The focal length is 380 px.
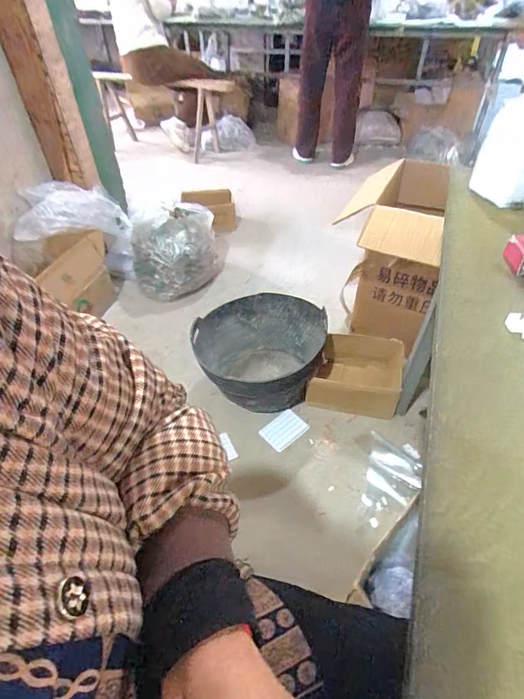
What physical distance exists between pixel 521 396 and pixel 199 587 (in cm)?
33.1

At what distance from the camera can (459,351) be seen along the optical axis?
0.404 meters

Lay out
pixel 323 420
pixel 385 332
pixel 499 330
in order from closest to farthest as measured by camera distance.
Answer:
pixel 499 330 < pixel 323 420 < pixel 385 332

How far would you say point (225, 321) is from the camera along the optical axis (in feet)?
4.284

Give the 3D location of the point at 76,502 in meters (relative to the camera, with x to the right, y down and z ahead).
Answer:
(-0.099, 0.081, 0.204)

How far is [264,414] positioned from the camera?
1.192 metres

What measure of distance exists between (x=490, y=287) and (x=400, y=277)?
2.337 ft

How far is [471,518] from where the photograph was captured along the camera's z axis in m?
0.284

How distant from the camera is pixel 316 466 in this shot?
108.2 centimetres

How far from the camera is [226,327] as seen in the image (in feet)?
4.330

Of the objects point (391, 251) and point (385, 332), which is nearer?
point (391, 251)

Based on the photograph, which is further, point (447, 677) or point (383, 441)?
point (383, 441)

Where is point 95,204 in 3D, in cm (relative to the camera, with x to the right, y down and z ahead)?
(-62.6, -54.5, 144.3)

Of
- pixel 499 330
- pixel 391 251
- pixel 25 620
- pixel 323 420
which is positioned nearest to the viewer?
pixel 25 620

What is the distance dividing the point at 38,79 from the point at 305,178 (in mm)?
1414

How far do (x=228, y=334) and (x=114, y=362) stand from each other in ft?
3.483

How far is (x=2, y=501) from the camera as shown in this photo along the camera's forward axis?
0.165m

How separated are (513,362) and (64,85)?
1.634 meters

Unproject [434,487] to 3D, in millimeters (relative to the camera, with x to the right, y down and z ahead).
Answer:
(135, 109, 301)

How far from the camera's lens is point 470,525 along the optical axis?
0.280 metres

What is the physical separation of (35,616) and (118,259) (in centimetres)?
172.9

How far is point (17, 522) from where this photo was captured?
16.8 centimetres

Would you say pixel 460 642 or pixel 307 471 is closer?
pixel 460 642
